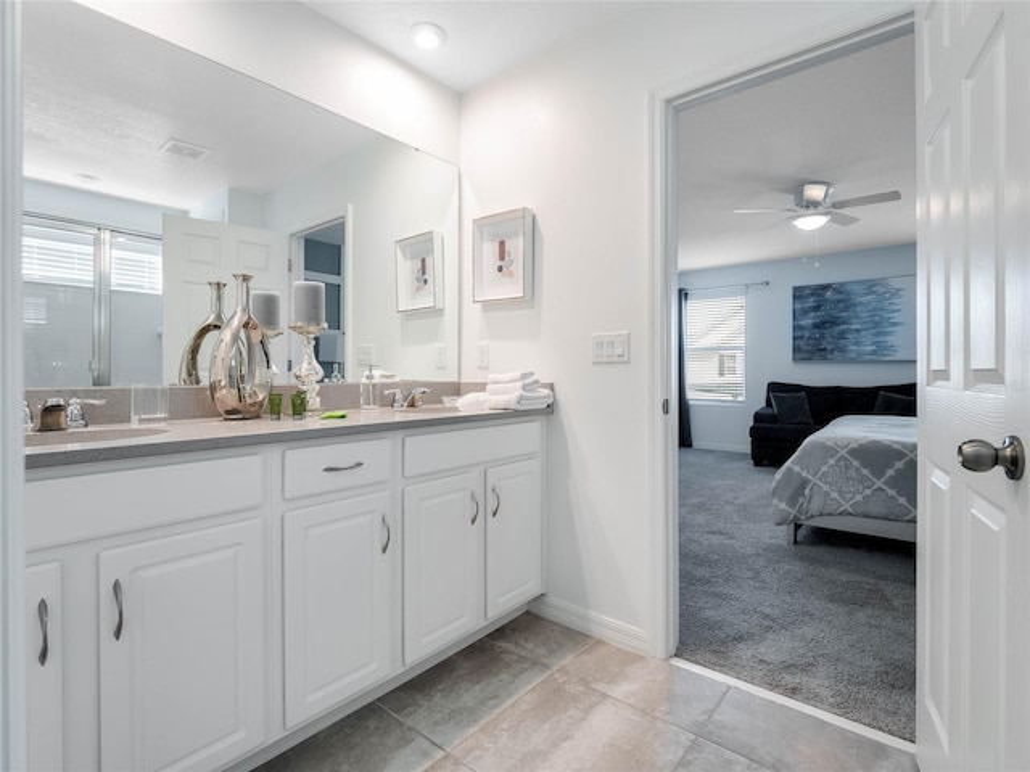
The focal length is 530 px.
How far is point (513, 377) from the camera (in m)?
2.125
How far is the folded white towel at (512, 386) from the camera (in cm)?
210.5
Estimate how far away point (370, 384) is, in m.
2.229
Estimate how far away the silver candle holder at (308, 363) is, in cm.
197.9
